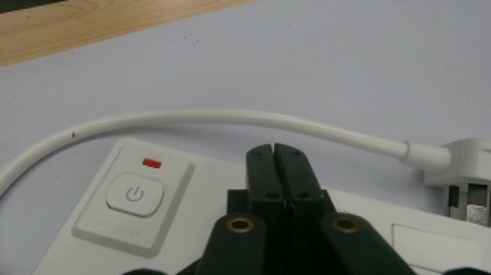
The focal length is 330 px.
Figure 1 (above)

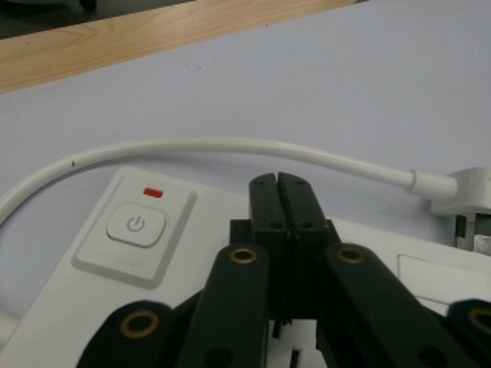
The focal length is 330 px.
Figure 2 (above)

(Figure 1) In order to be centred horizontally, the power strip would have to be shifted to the right.
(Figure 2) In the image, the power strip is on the left.
